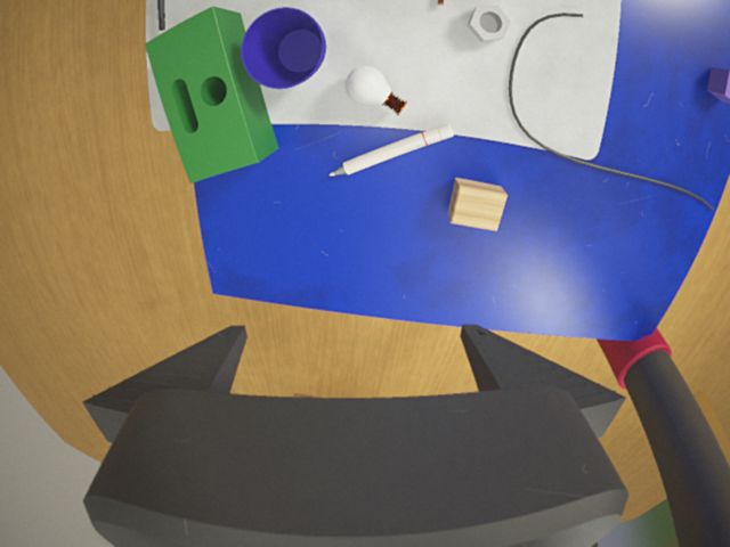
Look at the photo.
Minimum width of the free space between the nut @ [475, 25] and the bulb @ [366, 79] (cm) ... 7.2
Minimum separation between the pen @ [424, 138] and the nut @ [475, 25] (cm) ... 6.9
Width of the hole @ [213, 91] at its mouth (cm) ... 2.2
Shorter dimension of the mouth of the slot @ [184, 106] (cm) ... 1.4
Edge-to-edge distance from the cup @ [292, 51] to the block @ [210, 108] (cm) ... 1.1
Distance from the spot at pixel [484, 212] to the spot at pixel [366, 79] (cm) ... 13.2
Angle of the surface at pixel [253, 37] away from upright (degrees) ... 9
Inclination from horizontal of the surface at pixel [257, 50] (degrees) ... 78
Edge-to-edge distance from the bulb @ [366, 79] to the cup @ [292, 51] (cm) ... 2.0
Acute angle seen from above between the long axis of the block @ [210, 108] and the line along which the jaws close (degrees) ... 77
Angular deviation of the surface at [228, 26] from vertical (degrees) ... 0
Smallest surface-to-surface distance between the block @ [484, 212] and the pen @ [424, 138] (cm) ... 3.4
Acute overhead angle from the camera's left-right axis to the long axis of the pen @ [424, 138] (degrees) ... 24
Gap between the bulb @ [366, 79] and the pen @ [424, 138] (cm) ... 2.1
